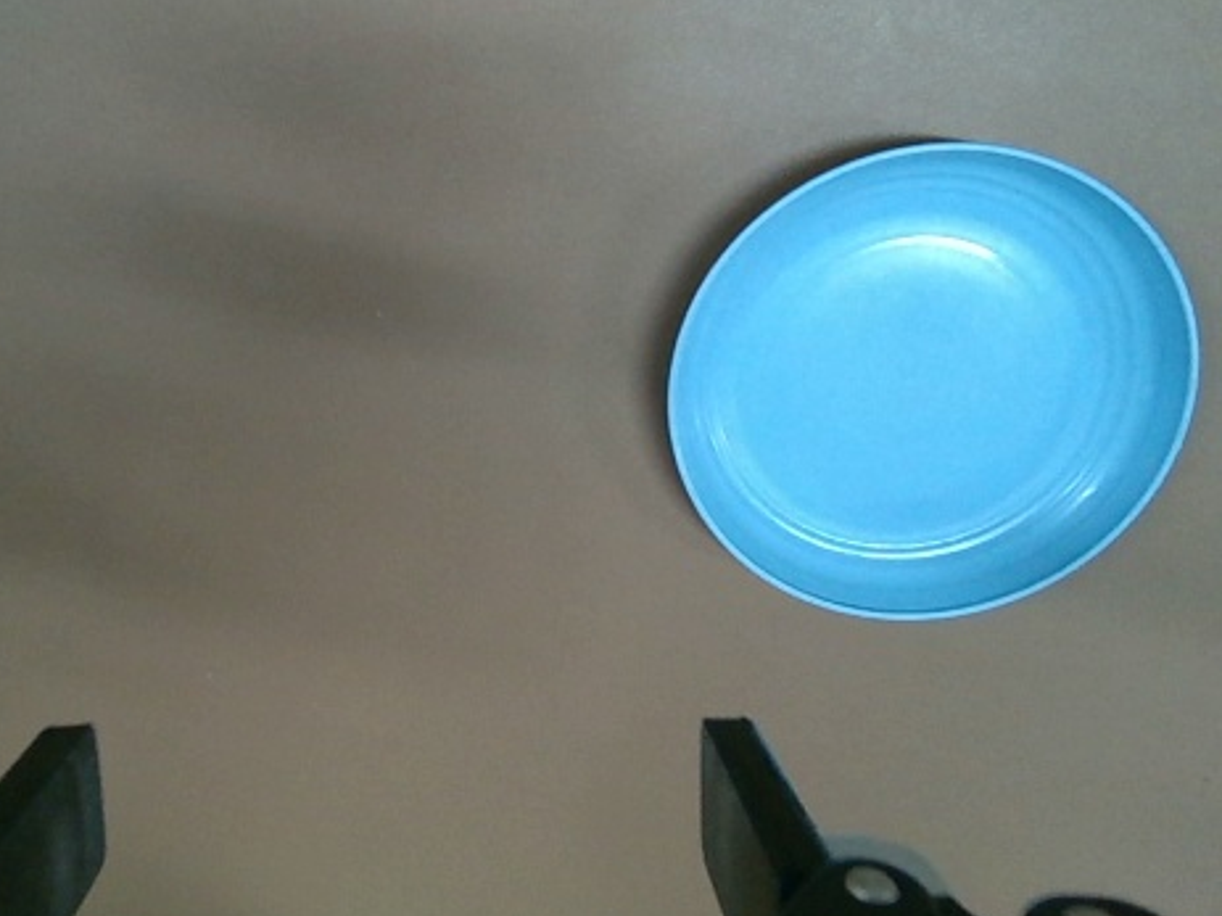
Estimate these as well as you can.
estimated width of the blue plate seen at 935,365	0.196 m
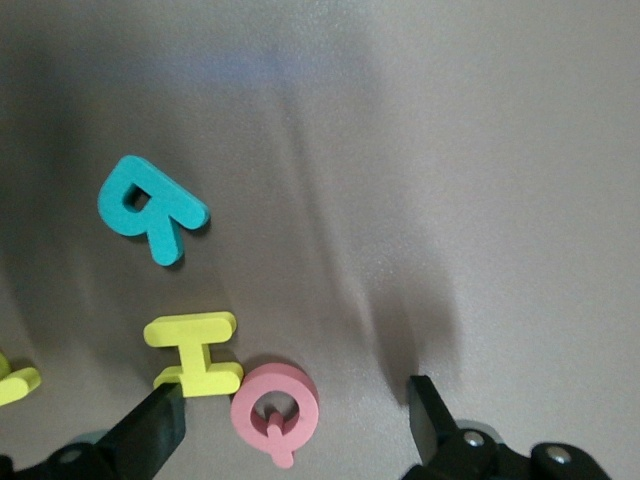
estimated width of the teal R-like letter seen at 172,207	0.029 m
